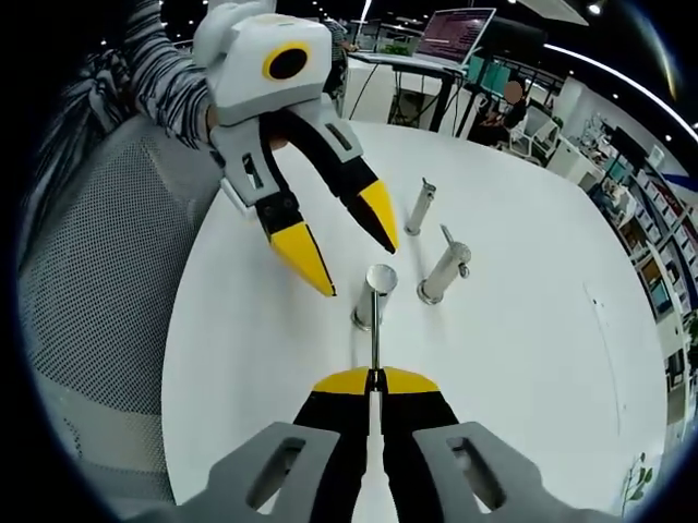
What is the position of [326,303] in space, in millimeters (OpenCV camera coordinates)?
(-31, 31, 193)

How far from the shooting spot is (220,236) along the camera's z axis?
218 millimetres

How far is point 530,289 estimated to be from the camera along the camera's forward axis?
0.772 ft

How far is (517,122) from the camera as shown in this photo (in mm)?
1493

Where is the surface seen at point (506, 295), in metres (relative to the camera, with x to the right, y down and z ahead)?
(0.162, 0.033, 0.224)

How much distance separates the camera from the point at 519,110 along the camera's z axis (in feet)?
4.56

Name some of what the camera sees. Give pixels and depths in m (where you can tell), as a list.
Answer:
- thin steel cotter pin (373, 328)
- bare upright grey metal pin (376, 292): 0.135 m

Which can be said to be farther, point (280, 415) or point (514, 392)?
point (514, 392)

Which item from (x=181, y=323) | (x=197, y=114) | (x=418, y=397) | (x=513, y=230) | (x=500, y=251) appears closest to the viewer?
(x=418, y=397)

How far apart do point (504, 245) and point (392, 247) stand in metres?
0.21

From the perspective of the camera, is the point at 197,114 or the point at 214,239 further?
the point at 214,239

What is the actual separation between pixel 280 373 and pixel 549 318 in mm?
299

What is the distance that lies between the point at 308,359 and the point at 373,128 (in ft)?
1.52

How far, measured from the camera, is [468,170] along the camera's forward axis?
1.257ft

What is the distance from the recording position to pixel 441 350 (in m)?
0.18

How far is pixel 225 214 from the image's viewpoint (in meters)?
0.24

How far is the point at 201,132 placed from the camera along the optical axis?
11.8 centimetres

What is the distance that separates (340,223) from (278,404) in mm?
188
